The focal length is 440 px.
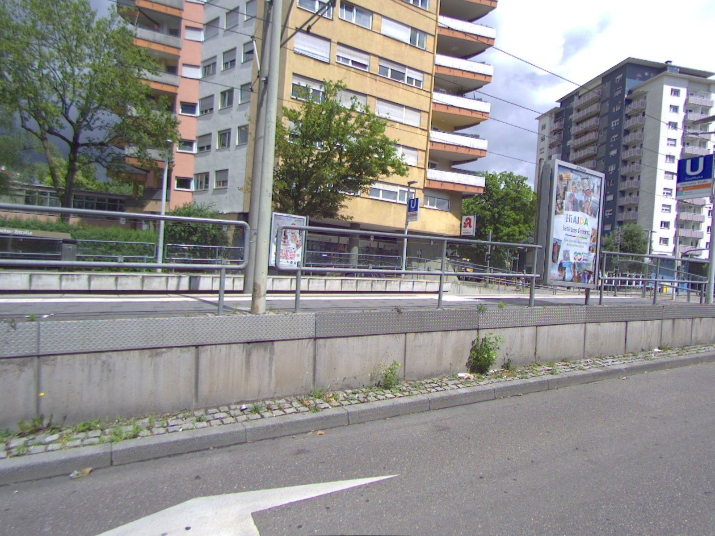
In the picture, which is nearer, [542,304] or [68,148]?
[542,304]

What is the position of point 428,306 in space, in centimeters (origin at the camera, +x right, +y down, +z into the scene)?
(90, 46, 556)

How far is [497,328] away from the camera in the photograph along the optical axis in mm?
6133

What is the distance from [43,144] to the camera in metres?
25.6

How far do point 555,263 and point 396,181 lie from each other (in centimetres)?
2570

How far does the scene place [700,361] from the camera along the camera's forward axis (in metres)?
7.60

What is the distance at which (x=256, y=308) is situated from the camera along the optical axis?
4462mm

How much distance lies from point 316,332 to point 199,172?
33.1 meters

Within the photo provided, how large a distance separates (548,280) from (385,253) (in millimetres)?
30071

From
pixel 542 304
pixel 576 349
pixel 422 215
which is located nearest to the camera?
pixel 542 304

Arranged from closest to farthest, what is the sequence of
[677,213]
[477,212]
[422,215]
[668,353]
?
1. [668,353]
2. [422,215]
3. [477,212]
4. [677,213]

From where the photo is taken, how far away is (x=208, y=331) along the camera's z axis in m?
4.14

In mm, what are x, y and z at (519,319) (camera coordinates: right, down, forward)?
(2347, 718, 6326)

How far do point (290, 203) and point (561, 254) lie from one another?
22.3 metres

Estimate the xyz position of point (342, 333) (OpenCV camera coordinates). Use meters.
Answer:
(-0.16, 0.70, 4.89)

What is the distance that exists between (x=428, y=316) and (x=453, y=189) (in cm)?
3022

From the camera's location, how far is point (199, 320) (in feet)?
13.5

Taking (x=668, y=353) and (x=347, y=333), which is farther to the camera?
(x=668, y=353)

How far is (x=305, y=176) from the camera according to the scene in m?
24.5

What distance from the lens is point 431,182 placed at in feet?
108

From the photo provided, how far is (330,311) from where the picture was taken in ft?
15.7

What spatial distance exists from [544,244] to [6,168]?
119 ft

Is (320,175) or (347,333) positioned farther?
(320,175)
